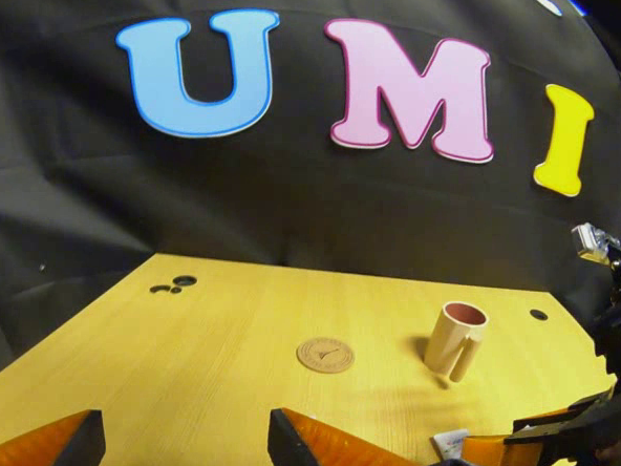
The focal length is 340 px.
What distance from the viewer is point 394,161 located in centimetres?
67.5

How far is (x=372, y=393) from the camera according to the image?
39.1cm

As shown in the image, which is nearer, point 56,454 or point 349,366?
point 56,454

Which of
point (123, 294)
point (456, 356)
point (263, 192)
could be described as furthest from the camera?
point (263, 192)

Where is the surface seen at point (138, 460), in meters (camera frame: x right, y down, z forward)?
(-0.145, 0.253, 0.224)

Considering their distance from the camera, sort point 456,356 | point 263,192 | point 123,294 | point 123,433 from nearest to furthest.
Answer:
point 123,433
point 456,356
point 123,294
point 263,192

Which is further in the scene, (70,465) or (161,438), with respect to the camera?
(161,438)

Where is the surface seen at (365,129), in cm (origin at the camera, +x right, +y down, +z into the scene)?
(12.2, -23.0, 64.3)

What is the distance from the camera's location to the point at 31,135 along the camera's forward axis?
525 millimetres

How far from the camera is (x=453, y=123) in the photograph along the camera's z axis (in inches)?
25.11

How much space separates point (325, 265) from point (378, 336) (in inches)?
10.92

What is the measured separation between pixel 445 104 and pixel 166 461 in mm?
800

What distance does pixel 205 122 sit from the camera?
602mm

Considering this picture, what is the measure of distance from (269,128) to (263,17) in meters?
0.27

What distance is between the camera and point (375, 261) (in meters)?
0.77

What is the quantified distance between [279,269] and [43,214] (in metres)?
0.56

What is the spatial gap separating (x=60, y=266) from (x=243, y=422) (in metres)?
0.60

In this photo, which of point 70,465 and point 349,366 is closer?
point 70,465

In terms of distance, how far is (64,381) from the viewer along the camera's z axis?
11.68 inches

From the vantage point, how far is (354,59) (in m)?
0.59

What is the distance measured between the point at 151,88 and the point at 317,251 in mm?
529

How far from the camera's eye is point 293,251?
0.76 meters

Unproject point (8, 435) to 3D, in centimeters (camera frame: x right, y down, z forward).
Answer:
(-29.5, 24.6, 18.2)
